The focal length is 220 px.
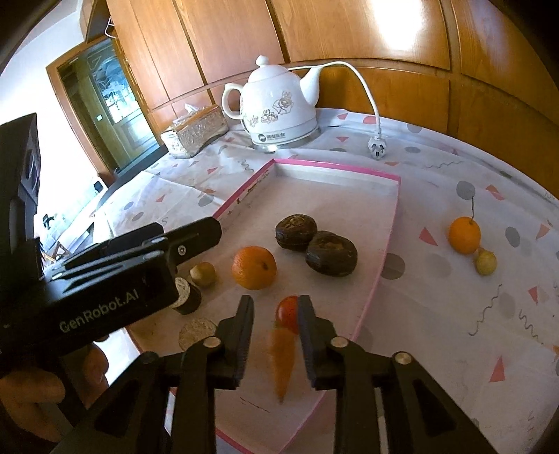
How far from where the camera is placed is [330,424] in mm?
108

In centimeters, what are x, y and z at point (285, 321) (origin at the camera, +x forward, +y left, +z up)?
(15.0, -0.8, -5.7)

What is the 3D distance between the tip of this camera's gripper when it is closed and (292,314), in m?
0.028

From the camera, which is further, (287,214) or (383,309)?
(287,214)

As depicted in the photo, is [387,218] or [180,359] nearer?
[180,359]

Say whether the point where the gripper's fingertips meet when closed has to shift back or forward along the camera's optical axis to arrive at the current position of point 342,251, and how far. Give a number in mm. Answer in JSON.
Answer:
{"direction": "forward", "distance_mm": 42}

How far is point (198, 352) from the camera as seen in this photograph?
6.8cm

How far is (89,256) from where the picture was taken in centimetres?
11.0

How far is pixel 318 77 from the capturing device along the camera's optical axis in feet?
0.979

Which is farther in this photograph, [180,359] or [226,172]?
[226,172]

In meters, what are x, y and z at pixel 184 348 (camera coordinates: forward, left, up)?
(0.143, 0.070, -0.081)

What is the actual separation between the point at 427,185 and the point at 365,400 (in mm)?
274

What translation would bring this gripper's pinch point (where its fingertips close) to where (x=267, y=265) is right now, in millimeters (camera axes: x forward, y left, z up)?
(49, 7, 18)

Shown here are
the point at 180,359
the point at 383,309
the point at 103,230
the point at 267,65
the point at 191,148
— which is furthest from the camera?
the point at 191,148

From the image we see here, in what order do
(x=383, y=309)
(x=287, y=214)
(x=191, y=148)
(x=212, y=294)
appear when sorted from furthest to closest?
(x=191, y=148) > (x=287, y=214) > (x=212, y=294) > (x=383, y=309)

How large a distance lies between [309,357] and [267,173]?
263 mm

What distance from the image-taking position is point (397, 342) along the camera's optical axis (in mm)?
135

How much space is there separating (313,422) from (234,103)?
789 millimetres

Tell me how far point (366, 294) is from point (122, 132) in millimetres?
4277

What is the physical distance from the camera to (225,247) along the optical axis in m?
0.242

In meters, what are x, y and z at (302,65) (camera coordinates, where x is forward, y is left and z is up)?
(0.372, -0.064, 0.415)

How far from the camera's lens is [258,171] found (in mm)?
283

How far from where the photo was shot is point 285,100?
0.316 meters

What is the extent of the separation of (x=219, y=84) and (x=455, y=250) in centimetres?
76.9

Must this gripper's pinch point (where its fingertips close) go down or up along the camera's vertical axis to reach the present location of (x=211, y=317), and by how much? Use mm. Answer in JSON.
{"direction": "down", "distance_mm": 33}

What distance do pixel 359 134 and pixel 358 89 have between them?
0.365ft

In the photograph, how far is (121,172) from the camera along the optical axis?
2.711 m
